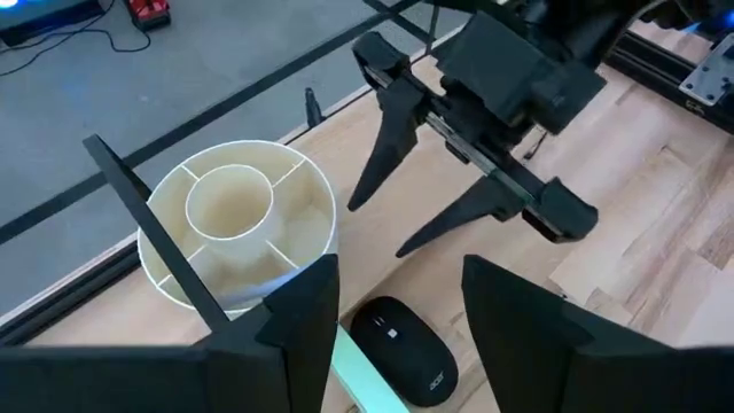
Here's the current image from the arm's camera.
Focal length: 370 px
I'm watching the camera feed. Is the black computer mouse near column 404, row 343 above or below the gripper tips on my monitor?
Below.
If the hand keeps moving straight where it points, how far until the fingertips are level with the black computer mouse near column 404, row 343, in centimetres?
20.0 cm.
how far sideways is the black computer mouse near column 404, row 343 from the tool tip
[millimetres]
23 mm to the right.
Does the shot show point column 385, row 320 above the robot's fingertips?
No.
